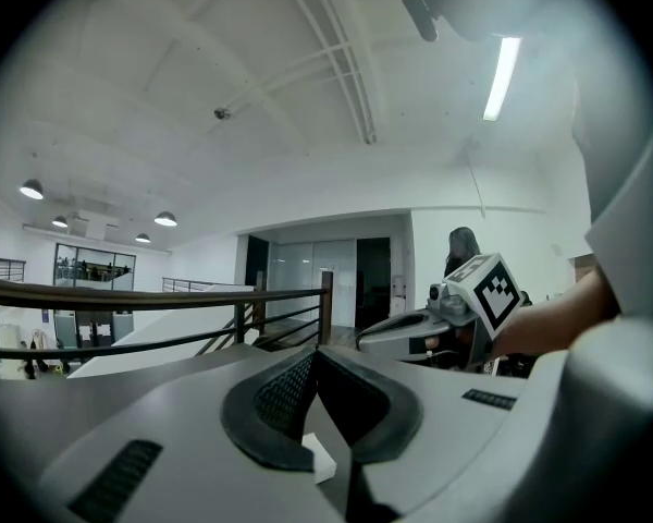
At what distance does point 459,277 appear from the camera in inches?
6.71

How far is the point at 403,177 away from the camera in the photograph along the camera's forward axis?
2.236 m

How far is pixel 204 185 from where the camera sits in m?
3.557

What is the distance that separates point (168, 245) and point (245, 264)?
4.007 m

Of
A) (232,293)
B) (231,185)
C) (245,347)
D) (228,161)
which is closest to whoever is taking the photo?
(245,347)

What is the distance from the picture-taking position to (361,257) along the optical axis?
4.523 metres

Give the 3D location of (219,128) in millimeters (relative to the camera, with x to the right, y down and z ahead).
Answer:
(-1818, -2352, 2060)

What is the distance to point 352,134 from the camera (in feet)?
8.026

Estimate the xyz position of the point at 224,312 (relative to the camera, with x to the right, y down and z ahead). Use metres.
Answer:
(-1.623, 0.811, 2.282)

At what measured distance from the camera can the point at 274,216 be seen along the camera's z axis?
9.754 feet

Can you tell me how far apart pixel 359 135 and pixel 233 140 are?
7.481 ft

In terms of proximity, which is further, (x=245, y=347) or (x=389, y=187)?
(x=389, y=187)

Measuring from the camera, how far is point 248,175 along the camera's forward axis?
11.034 ft

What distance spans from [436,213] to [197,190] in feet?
18.332

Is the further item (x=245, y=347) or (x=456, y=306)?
(x=245, y=347)

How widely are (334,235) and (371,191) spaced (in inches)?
90.50

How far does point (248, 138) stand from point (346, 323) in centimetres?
488.5

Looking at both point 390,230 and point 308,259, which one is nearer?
point 390,230

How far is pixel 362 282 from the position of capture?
4453 millimetres

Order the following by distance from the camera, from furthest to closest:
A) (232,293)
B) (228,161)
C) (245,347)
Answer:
(228,161) → (232,293) → (245,347)

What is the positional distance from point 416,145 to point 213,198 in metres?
4.816

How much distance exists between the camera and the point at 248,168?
3268mm

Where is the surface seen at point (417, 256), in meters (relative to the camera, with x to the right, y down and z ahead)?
(1.239, -0.071, 2.098)
